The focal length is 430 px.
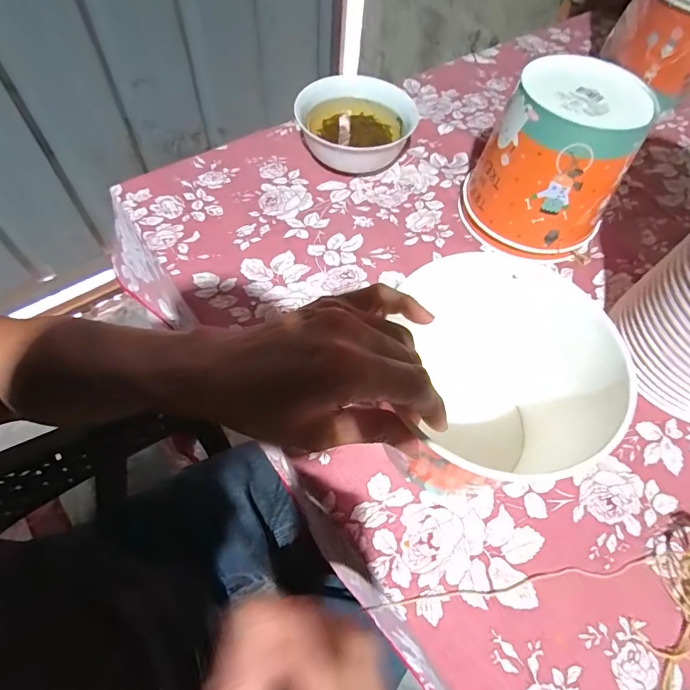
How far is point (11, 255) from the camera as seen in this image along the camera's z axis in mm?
1521

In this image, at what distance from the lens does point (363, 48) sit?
4.004 feet

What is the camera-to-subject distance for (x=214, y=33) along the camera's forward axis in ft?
3.855

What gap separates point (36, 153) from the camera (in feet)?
4.479

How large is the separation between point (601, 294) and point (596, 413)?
0.233 metres

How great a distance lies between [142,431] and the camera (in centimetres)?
54.2

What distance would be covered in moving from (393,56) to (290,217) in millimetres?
917

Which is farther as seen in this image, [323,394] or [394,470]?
[394,470]

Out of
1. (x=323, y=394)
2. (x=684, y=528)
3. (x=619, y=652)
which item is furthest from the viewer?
(x=684, y=528)

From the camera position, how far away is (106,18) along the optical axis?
1.086 m

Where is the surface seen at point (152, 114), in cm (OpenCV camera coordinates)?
(-64.2, -76.8, 142.5)

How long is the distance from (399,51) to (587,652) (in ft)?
4.288

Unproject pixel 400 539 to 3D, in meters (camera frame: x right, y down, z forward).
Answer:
(0.044, 0.155, 0.339)

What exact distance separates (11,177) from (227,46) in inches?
33.16

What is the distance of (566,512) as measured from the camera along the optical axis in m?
0.357

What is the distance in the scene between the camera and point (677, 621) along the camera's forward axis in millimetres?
320

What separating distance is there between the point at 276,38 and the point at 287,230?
102.9cm

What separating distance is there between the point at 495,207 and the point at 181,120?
4.542ft

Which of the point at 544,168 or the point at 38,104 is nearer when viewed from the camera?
the point at 544,168

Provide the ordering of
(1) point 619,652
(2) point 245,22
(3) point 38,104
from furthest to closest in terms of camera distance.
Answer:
1. (3) point 38,104
2. (2) point 245,22
3. (1) point 619,652

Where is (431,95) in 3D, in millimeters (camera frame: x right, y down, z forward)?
(132, -381, 651)

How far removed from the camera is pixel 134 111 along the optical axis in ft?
4.586

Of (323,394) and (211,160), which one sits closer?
(323,394)
